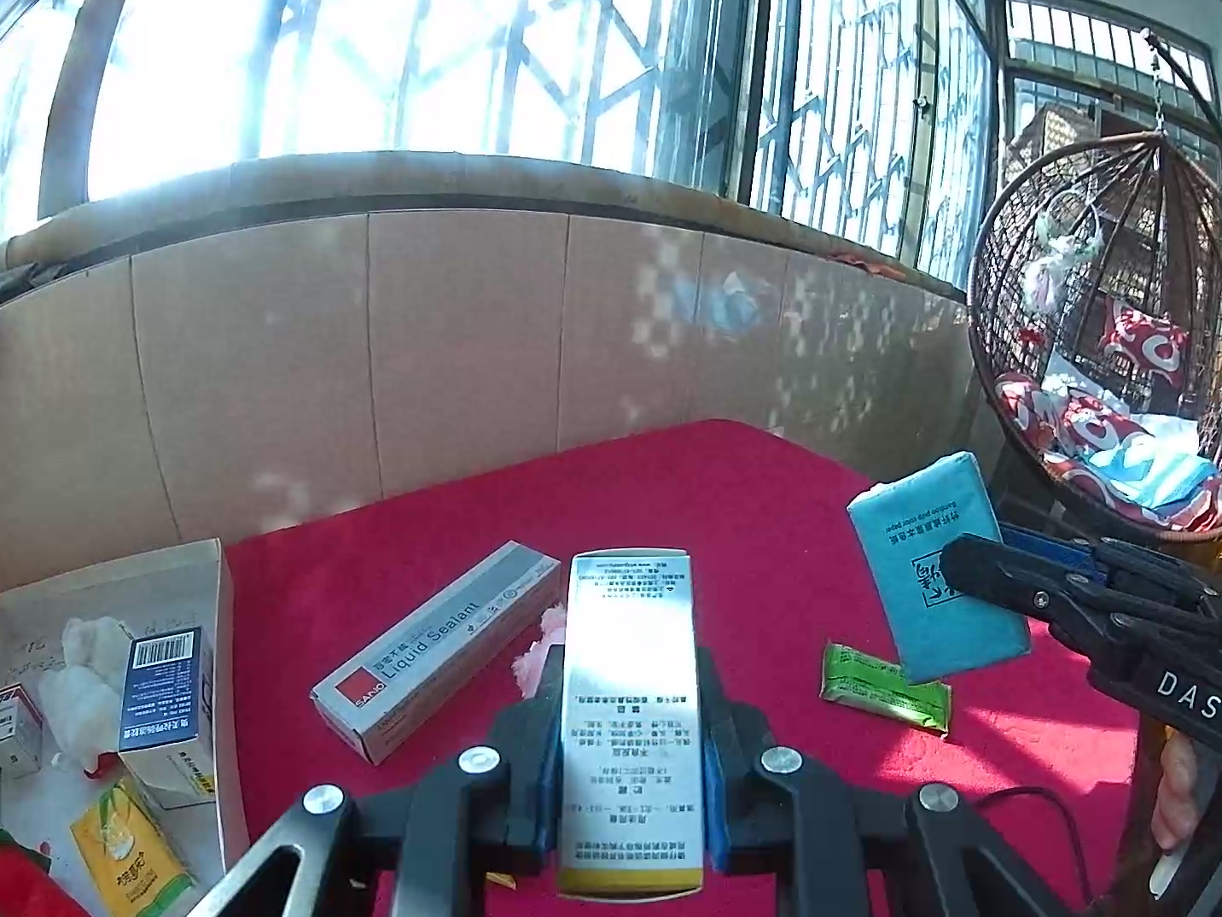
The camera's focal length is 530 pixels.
If this photo were rotated 180 degrees, which side would the green sachet seen at 887,696 be on, right or left?
A) right B) left
-> B
Suppose a camera move to centre the green sachet seen at 887,696 is too small. Which side of centre will the green sachet seen at 887,696 still be on, left or right?
A) right B) left
-> A
Shooting from very close at one fixed distance, which of the silver printed box seen at 630,712 or the Liquid Sealant box seen at 431,652 would need fewer photos stitched together to cover all of it?
A) the silver printed box B) the Liquid Sealant box
-> A
